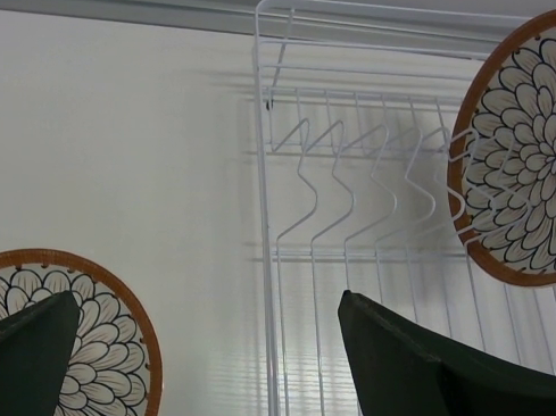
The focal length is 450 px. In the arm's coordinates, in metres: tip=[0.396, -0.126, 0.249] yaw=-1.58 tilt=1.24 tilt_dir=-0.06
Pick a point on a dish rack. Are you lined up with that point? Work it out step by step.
Dish rack: at (356, 116)
Spot straight below the gripper: (179, 371)
Offset right in the image: about 0.180 m
Offset up in the image: about 0.261 m
Image right, in the arm's axes = (cos(yaw), sin(yaw)) = (cos(-1.58), sin(-1.58)) = (-0.009, -1.000)
Image up, in the arm's axes = (-sin(yaw), cos(yaw)) = (1.000, -0.009)
Move = offset right * image right + offset up * image up = 0.180 * (-0.009, -1.000) + 0.261 * (1.000, -0.009) = (0.259, -0.182) m
Goal = tip + move = (0.396, -0.126) + (0.259, -0.182) = (0.655, -0.308) m
Length of the move = sqrt(0.259^2 + (-0.182)^2) = 0.317 m
Lined up (within 0.02 m)? 0.317 >= 0.02, so no
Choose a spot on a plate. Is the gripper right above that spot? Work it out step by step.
Plate: at (515, 172)
Spot straight below the gripper: (179, 371)
Offset right in the image: about 0.278 m
Offset up in the image: about 0.155 m
Image right, in the arm's axes = (cos(yaw), sin(yaw)) = (cos(-1.58), sin(-1.58)) = (-0.009, -1.000)
Image up, in the arm's axes = (-sin(yaw), cos(yaw)) = (1.000, -0.009)
Move = offset right * image right + offset up * image up = 0.278 * (-0.009, -1.000) + 0.155 * (1.000, -0.009) = (0.152, -0.279) m
Goal = tip + move = (0.396, -0.126) + (0.152, -0.279) = (0.548, -0.405) m
Length of the move = sqrt(0.152^2 + (-0.279)^2) = 0.318 m
Lined up (within 0.02 m)? 0.318 >= 0.02, so no
